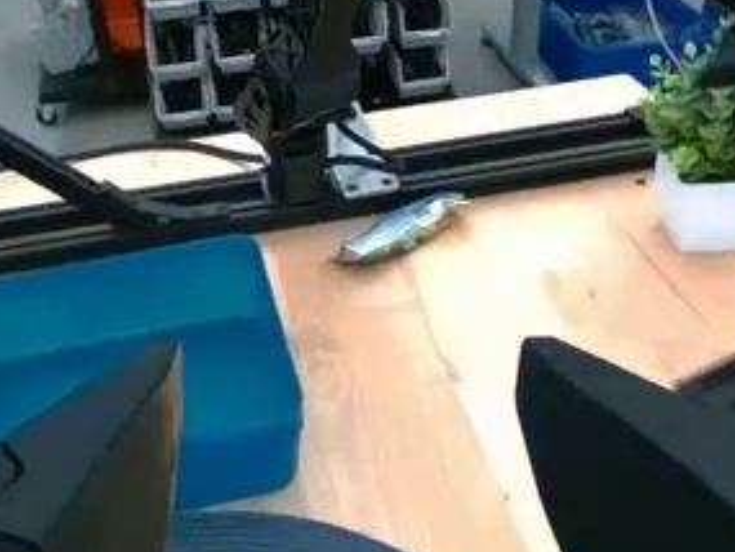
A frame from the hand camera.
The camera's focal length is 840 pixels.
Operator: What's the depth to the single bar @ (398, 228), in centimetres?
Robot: 67.8 centimetres
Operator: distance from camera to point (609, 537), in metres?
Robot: 0.088 metres
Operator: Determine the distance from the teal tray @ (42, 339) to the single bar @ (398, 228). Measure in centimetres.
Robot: 28.9 centimetres
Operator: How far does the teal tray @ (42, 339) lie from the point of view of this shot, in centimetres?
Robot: 58.8 centimetres
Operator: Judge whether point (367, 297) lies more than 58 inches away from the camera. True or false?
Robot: false
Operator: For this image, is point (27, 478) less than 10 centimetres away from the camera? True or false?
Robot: true
